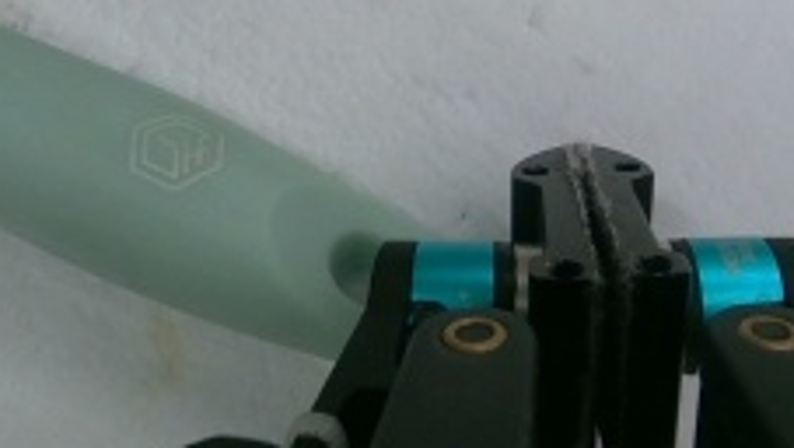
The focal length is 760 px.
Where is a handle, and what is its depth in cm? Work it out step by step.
Position in the image: (36, 187)
Opposite edges: (18, 232), (93, 63)
Size in the image = √((93 − 18)² + (232 − 63)²) = 185 px
Real size ≈ 2.7 cm
Distance from the camera = focal length × real size / size in the image = 760 × 2.7 / 185 = 11.1 cm
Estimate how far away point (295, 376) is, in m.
0.09
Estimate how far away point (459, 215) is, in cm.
11.4
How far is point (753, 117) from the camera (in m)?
0.12
